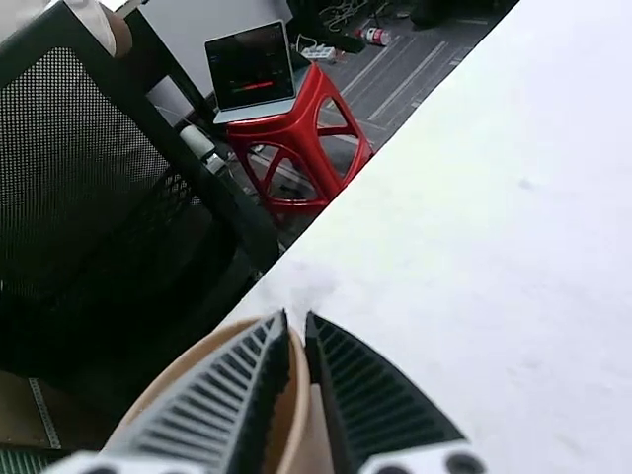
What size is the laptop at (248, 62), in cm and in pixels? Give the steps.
Real span ≈ 21.9 cm
Opposite edges: (243, 30), (258, 117)
Span in the image = √((258 - 243)² + (117 - 30)²) = 88 px
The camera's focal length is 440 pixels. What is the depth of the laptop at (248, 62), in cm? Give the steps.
Depth = focal length · real span / span in the image = 440 · 21.9 / 88 = 109.5 cm
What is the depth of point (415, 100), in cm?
165.5
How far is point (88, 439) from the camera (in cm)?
112.6
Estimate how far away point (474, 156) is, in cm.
43.9
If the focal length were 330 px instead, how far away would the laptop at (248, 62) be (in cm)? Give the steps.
Depth = focal length · real span / span in the image = 330 · 21.9 / 88 = 82.1 cm
